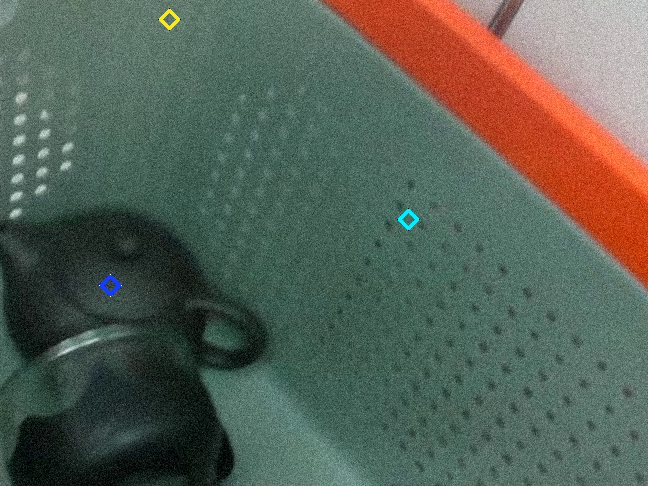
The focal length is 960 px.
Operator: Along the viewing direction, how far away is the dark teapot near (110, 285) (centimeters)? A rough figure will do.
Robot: 36
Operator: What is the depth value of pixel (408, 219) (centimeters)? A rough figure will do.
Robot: 32
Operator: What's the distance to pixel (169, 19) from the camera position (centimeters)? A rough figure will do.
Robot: 34
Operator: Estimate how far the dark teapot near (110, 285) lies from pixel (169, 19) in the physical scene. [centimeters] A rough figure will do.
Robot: 10
